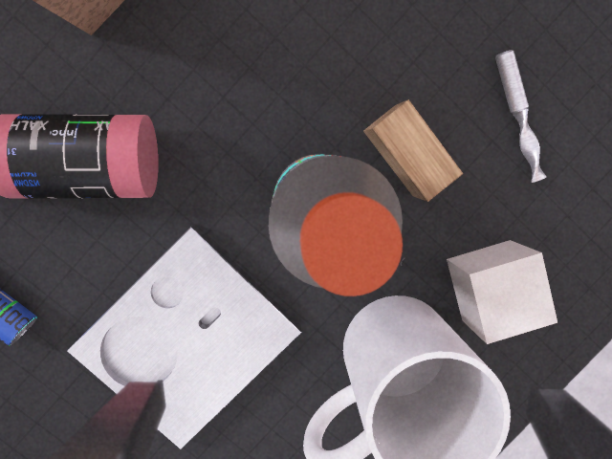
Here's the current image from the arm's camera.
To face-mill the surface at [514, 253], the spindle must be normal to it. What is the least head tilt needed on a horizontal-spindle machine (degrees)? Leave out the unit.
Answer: 0
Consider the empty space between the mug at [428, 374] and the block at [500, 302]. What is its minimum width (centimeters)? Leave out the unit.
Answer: 1
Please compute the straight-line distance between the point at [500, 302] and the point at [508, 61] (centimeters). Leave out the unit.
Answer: 14
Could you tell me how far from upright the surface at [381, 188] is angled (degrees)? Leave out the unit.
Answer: 22
